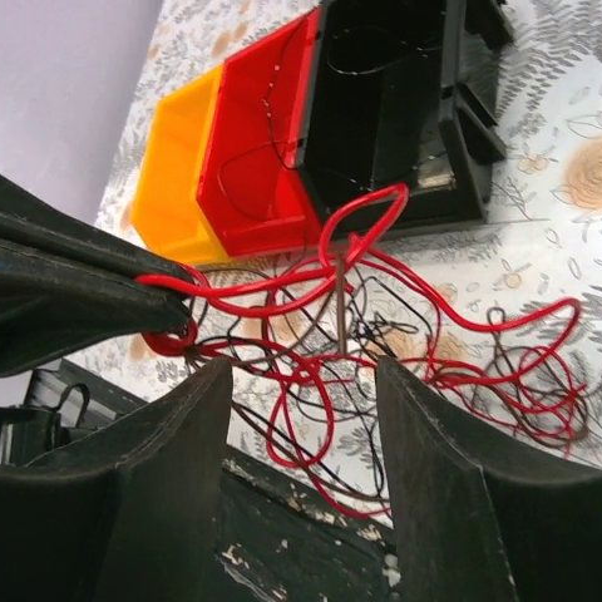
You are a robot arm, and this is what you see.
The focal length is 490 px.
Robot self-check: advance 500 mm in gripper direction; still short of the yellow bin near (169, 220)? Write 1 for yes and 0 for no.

0

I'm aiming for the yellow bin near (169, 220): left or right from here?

From what I can see, left.

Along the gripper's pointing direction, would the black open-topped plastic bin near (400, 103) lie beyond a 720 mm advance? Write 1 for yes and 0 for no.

0

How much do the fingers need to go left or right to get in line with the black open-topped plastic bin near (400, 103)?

74 mm to the right.

